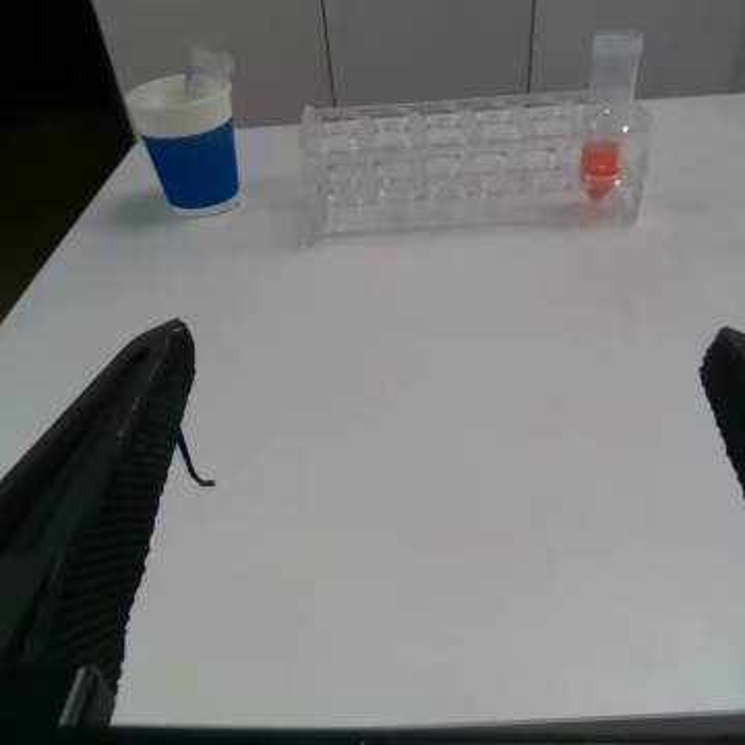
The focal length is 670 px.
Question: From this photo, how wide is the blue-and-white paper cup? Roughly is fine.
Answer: 0.06m

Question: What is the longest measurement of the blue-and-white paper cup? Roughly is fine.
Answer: 0.11m

